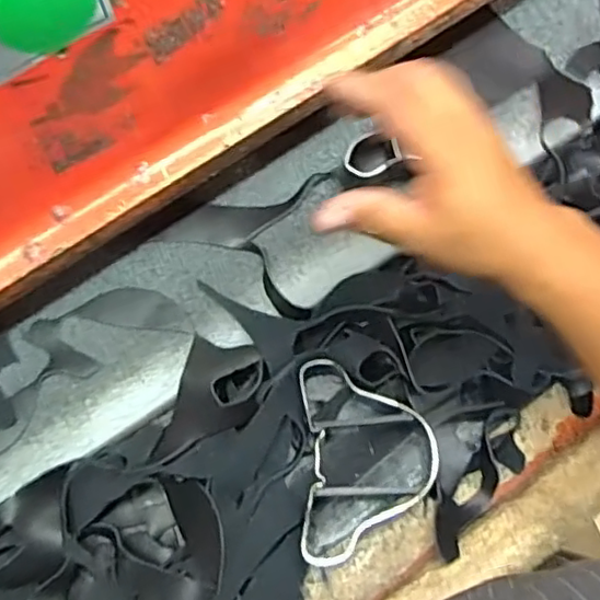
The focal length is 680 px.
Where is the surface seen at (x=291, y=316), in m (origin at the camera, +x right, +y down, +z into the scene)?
(-0.006, 0.012, 0.476)

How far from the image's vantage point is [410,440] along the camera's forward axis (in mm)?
482

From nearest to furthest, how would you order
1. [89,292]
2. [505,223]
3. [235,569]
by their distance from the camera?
[505,223], [235,569], [89,292]

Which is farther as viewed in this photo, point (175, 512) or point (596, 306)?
point (175, 512)

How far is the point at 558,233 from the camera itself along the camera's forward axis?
0.363 metres

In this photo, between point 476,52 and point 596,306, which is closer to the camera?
point 596,306

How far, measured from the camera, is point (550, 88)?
1.730ft

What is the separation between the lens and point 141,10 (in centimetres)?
32.0

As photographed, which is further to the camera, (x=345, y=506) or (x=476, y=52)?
(x=476, y=52)

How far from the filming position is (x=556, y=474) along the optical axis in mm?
447

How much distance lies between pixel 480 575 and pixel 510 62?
0.385 meters

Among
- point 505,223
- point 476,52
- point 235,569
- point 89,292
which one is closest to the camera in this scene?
point 505,223

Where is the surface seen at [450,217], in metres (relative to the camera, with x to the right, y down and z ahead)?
(0.079, -0.043, 0.356)

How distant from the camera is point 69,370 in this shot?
1.533 feet

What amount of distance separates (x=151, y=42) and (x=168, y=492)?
11.61 inches

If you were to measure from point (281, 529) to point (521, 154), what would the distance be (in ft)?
1.070

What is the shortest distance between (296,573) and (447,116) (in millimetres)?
303

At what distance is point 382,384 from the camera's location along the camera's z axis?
48.6cm

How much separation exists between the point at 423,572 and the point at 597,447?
14.6 cm

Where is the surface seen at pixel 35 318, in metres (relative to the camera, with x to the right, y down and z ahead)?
(-0.182, 0.013, 0.474)

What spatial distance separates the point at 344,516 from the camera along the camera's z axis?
46.5 cm

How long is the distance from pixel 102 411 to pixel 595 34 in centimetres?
48.0

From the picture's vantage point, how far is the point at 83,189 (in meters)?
0.428
